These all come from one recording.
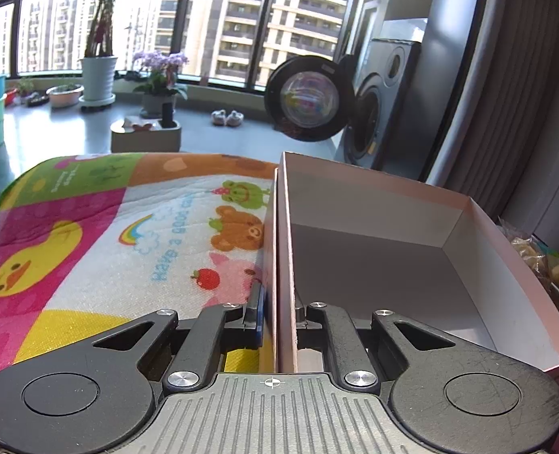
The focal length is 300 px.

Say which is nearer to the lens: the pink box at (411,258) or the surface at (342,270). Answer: the surface at (342,270)
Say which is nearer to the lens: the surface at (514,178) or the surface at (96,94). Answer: the surface at (514,178)
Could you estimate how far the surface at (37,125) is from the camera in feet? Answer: 5.2 feet
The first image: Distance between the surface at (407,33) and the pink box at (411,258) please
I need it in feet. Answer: 4.2 feet
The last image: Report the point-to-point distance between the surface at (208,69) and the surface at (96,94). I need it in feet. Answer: 3.1 feet
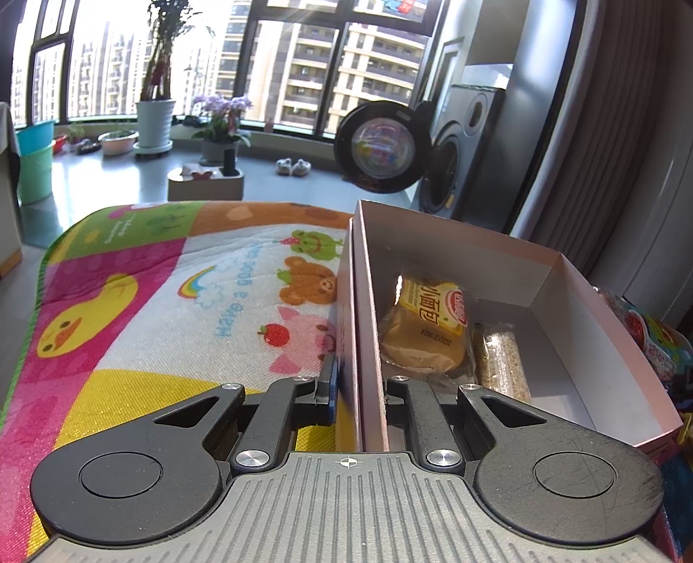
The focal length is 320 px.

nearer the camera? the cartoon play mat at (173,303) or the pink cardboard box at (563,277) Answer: the cartoon play mat
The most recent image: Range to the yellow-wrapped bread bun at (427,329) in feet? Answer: 0.6 feet
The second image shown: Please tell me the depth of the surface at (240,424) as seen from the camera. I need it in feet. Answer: 0.3 feet
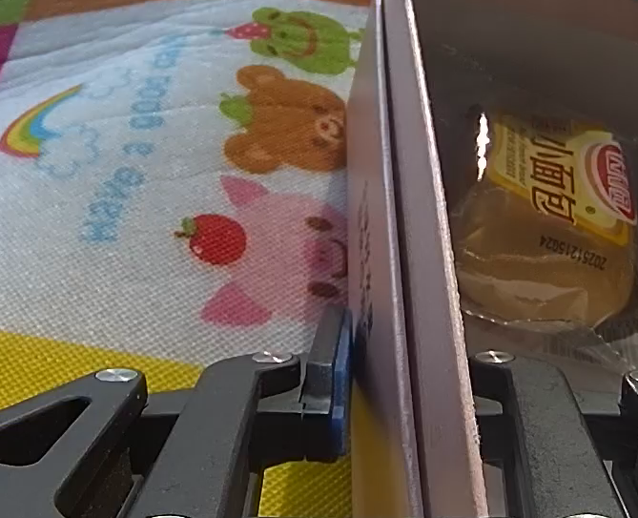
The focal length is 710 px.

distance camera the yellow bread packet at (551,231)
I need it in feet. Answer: 0.6 feet
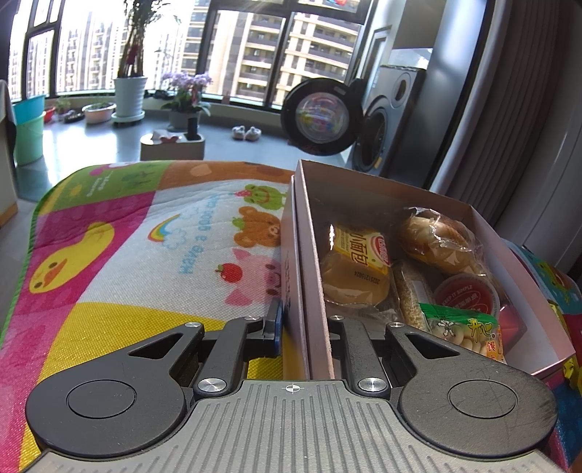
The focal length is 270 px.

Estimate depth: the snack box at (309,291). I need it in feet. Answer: 0.4 feet
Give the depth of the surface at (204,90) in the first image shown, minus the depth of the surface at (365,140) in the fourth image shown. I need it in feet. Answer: 2.4 feet
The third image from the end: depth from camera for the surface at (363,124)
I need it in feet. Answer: 5.0 feet
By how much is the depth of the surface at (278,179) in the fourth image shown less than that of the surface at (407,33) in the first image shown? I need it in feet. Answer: 2.4 feet
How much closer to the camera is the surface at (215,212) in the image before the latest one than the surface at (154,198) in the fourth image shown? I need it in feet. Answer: 0.3 feet
